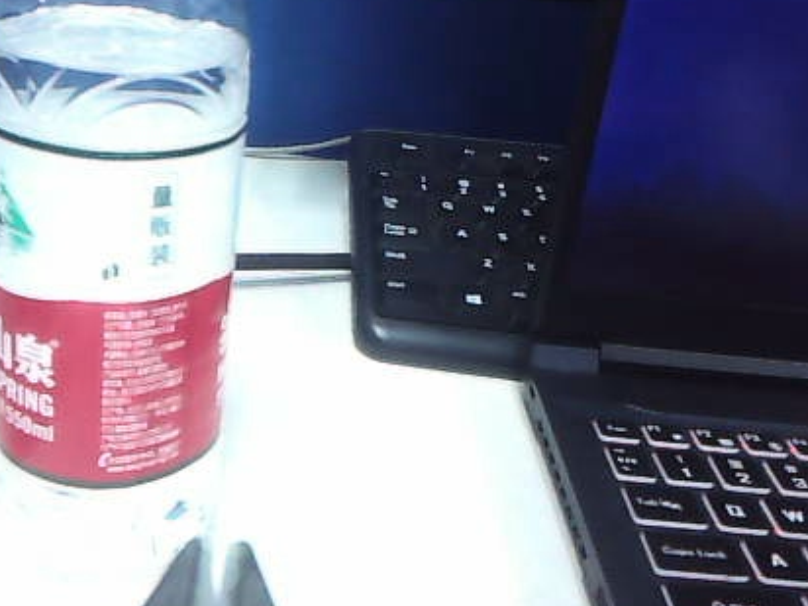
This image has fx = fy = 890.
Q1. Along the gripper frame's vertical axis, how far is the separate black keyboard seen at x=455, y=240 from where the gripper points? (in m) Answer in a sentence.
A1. The TCP, moving up or down in the gripper frame to center on the separate black keyboard seen at x=455, y=240, needs to go 0.129m down.

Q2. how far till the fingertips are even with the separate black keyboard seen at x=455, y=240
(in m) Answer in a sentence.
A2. Along where the gripper points, the separation between its tips and the separate black keyboard seen at x=455, y=240 is 0.270m.

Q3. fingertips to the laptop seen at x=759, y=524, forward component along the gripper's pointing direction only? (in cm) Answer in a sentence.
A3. Looking down the gripper's axis, the fingertips are behind the laptop seen at x=759, y=524 by 12.2cm.

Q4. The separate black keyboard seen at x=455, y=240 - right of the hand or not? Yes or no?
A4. Yes.

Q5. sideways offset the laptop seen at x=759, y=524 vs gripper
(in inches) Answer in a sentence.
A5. The left-right offset of the laptop seen at x=759, y=524 with respect to the end effector is 5.6in right.

